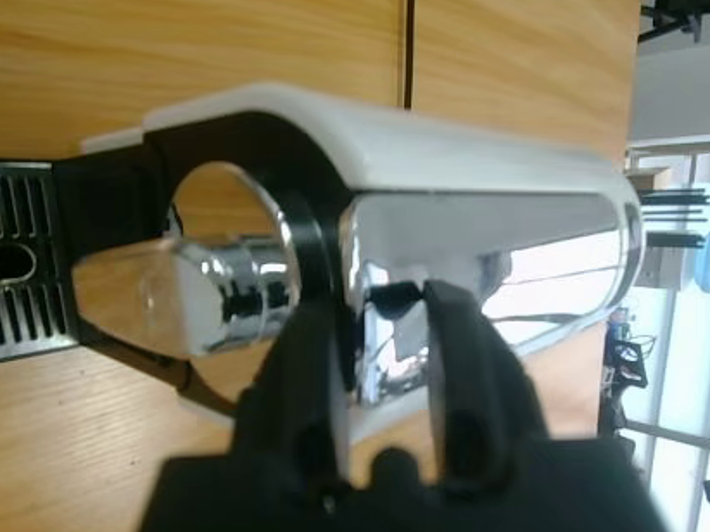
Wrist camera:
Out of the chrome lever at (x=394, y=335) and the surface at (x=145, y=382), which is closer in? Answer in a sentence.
Between the chrome lever at (x=394, y=335) and the surface at (x=145, y=382), the lens is nearest to the chrome lever at (x=394, y=335).

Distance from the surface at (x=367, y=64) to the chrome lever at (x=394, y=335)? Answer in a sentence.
The Euclidean distance from the chrome lever at (x=394, y=335) to the surface at (x=367, y=64) measures 33.8 cm.

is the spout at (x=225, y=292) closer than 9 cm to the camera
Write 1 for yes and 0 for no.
0

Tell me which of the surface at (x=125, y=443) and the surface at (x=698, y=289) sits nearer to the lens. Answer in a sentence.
The nearer to the camera, of the surface at (x=125, y=443) and the surface at (x=698, y=289), is the surface at (x=125, y=443).

